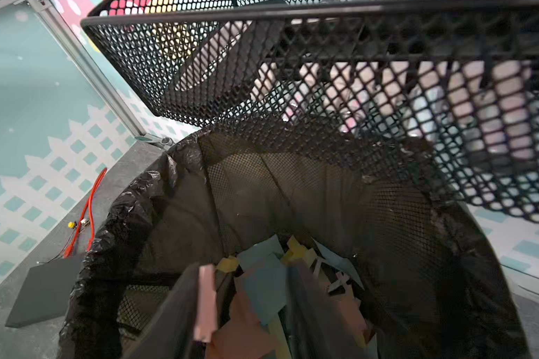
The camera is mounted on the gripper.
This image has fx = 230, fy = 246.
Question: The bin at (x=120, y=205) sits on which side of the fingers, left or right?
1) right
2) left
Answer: 2

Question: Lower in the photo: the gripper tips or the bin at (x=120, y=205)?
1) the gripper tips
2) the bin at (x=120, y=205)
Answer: 1

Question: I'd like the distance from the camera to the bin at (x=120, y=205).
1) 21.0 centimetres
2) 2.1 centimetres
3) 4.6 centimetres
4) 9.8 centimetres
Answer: 1

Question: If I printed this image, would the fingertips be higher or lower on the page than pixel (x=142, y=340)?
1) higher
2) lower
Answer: 1

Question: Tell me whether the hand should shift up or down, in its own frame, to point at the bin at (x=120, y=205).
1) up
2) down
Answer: 2

